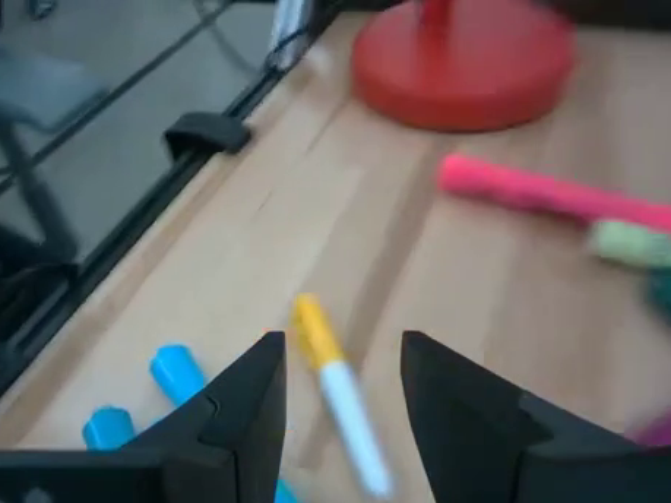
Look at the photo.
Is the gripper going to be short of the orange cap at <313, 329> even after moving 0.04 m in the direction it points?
yes
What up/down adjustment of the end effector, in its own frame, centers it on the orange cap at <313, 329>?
down by 0.039 m
